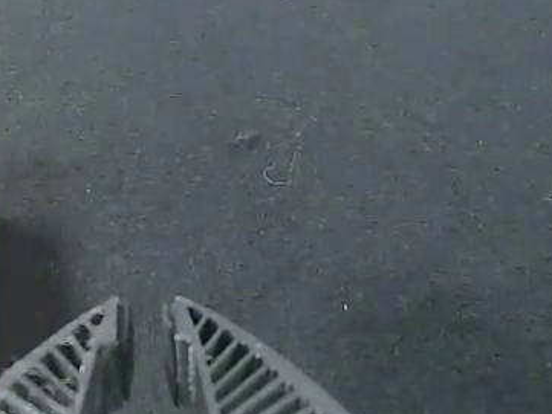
- distance camera the surface at column 421, row 106
- 11.2 inches
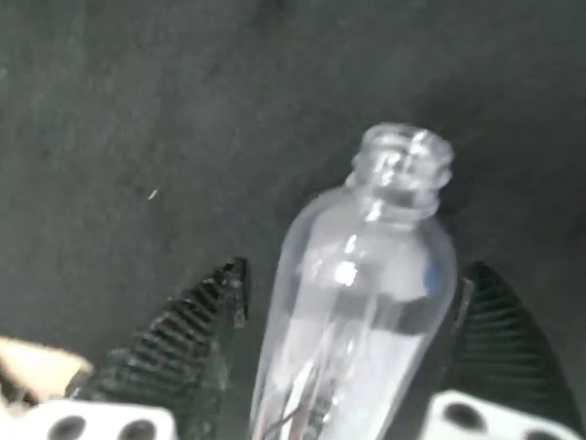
- distance camera the surface at column 192, row 379
- 3.5 inches
